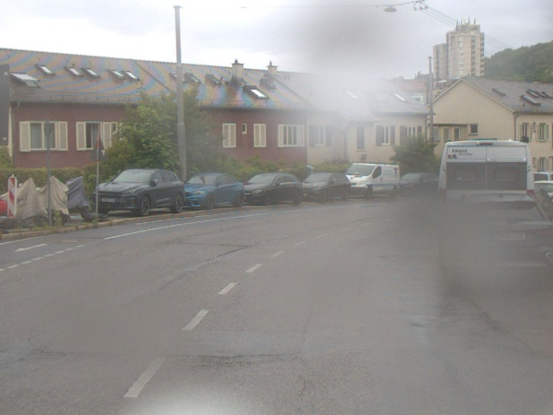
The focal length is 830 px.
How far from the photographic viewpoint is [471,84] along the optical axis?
7155cm

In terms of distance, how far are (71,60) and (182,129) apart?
1412 centimetres

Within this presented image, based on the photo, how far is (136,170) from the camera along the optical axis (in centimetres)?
3020

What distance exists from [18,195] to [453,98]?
56.6 m

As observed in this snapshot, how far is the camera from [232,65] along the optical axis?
56753mm

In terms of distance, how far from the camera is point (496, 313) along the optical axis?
35.9 ft

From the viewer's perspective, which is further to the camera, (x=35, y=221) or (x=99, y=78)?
(x=99, y=78)

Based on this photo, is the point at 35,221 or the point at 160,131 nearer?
the point at 35,221

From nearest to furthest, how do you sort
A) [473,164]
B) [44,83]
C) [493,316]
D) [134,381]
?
[134,381], [493,316], [473,164], [44,83]

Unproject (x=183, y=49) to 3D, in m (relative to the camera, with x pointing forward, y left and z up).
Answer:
(37.39, 4.22, 6.81)

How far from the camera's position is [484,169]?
17858 mm

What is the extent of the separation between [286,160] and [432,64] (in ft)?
59.5

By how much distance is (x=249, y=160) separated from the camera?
48.5 m

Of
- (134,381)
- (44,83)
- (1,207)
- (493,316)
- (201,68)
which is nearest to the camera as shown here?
(134,381)

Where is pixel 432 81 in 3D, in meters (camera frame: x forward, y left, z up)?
(60.22, -11.30, 8.75)

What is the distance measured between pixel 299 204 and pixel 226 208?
6.68m

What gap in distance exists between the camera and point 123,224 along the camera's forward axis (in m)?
26.7

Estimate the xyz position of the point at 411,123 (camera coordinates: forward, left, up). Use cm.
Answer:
(6661, -1081, 644)

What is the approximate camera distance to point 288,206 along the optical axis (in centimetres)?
3952

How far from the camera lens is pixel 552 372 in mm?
7258

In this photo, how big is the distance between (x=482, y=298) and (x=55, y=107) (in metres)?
34.3

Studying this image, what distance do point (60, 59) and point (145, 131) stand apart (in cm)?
1233

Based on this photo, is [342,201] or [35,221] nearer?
[35,221]
